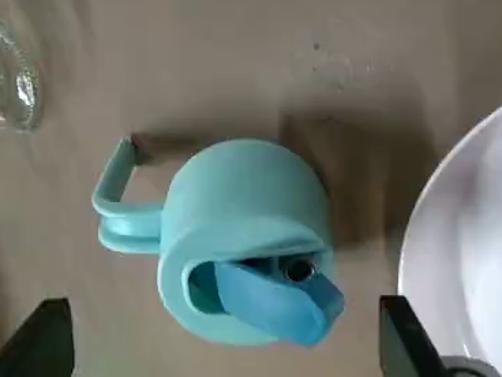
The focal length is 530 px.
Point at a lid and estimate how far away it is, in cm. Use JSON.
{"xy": [236, 236], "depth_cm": 16.5}
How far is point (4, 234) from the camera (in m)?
0.466
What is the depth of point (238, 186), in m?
0.179
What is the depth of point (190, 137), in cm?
25.8
